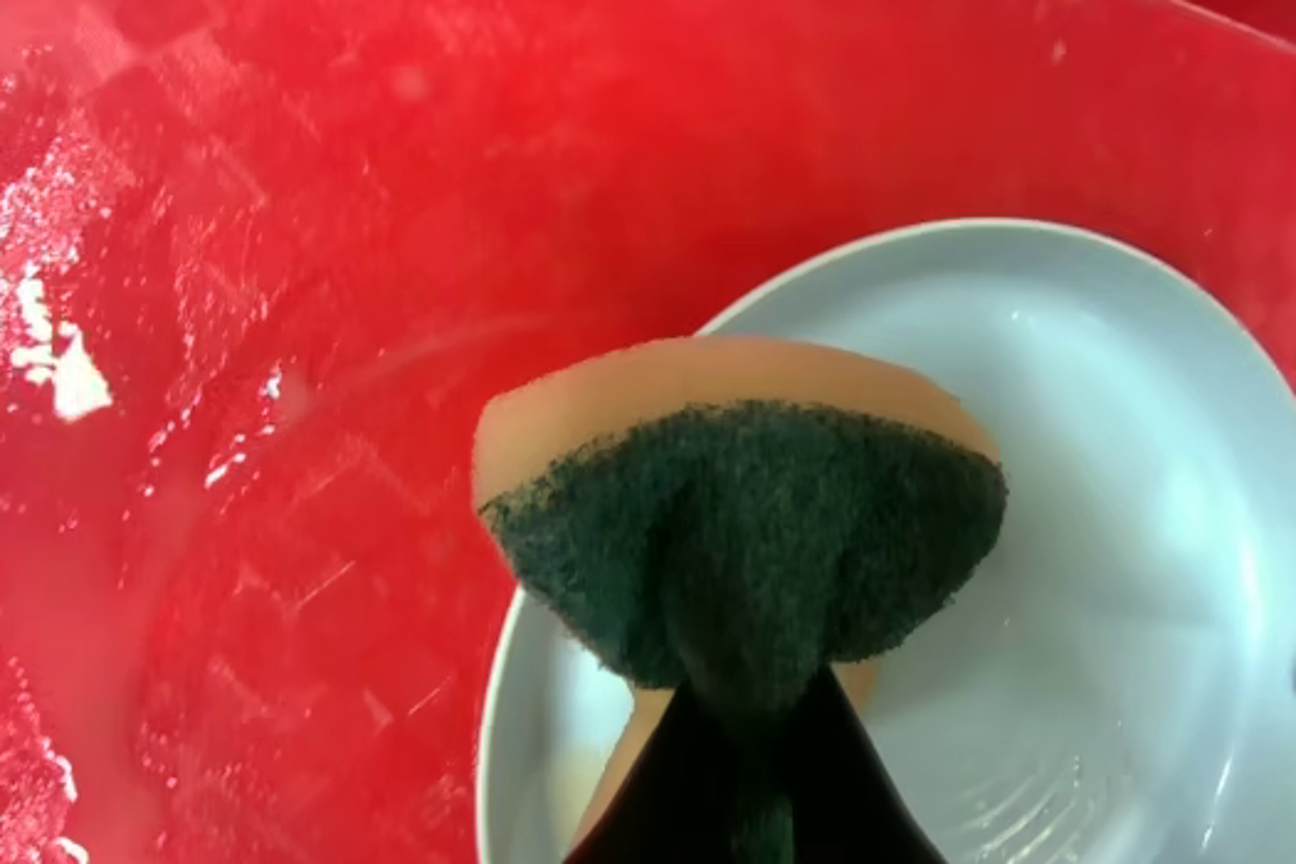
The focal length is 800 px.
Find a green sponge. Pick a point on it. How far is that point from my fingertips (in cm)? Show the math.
Where the fingertips would meet: pixel (755, 705), depth ≈ 9.5 cm
Green sponge: pixel (749, 539), depth ≈ 7.6 cm
Forward = object depth − fingertip depth = 7.6 − 9.5 = -1.9 cm
Right of the fingertips ≈ 0.0 cm
Down from the fingertips ≈ -2.3 cm
Total distance = √(forward² + right² + down²) = √((-1.9)² + 0.0² + (-2.3)²) = 3.0 cm
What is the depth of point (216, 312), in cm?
12.0
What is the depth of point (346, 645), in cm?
12.9
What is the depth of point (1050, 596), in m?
0.17
